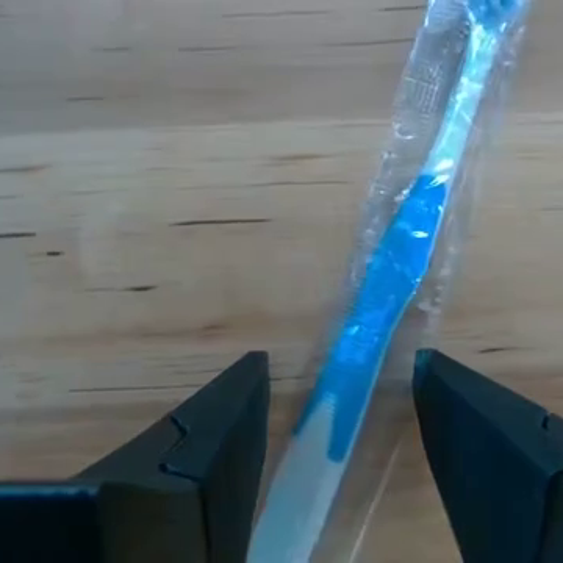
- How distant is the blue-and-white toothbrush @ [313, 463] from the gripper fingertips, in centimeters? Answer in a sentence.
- From the end effector fingertips to the blue-and-white toothbrush @ [313, 463] it is 2.3 cm.
